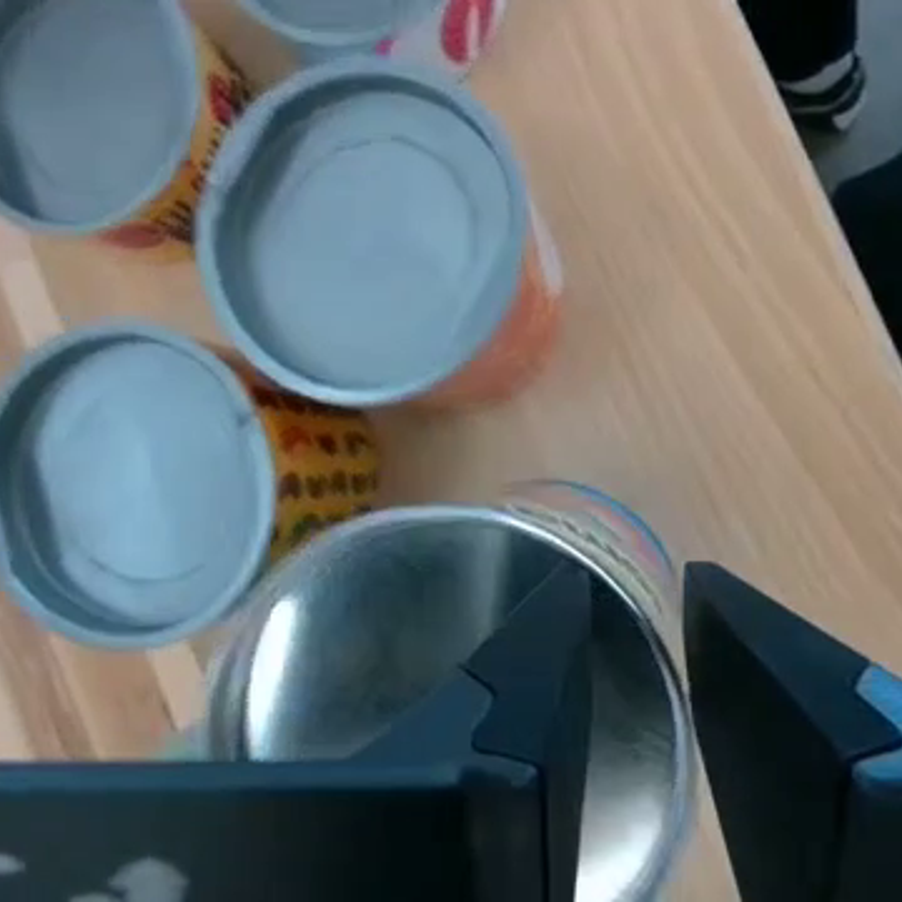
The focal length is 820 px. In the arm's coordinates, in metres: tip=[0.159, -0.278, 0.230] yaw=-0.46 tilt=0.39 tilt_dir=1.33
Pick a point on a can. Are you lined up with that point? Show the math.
Can: pixel (382, 266)
Going straight down, the gripper lands at: (634, 601)
Offset right in the image: about -0.049 m
Offset up in the image: about 0.058 m
Image right, in the arm's axes = (cos(yaw), sin(yaw)) = (cos(-0.46), sin(-0.46)) = (0.896, -0.444)
Image up, in the arm's axes = (-sin(yaw), cos(yaw)) = (0.444, 0.896)
Move = offset right * image right + offset up * image up = -0.049 * (0.896, -0.444) + 0.058 * (0.444, 0.896) = (-0.018, 0.074) m
Target = tip + move = (0.159, -0.278) + (-0.018, 0.074) = (0.141, -0.204) m
Length of the move = sqrt((-0.018)^2 + 0.074^2) = 0.076 m
Lined up (within 0.02 m)? 0.076 >= 0.02, so no
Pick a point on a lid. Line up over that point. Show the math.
Lid: pixel (119, 477)
Going straight down, the gripper lands at: (634, 601)
Offset right in the image: about -0.106 m
Offset up in the image: about 0.018 m
Image right, in the arm's axes = (cos(yaw), sin(yaw)) = (cos(-0.46), sin(-0.46)) = (0.896, -0.444)
Image up, in the arm's axes = (-sin(yaw), cos(yaw)) = (0.444, 0.896)
Move = offset right * image right + offset up * image up = -0.106 * (0.896, -0.444) + 0.018 * (0.444, 0.896) = (-0.087, 0.063) m
Target = tip + move = (0.159, -0.278) + (-0.087, 0.063) = (0.072, -0.215) m
Length of the move = sqrt((-0.087)^2 + 0.063^2) = 0.107 m
Lined up already (within 0.02 m)? 0.107 >= 0.02, so no
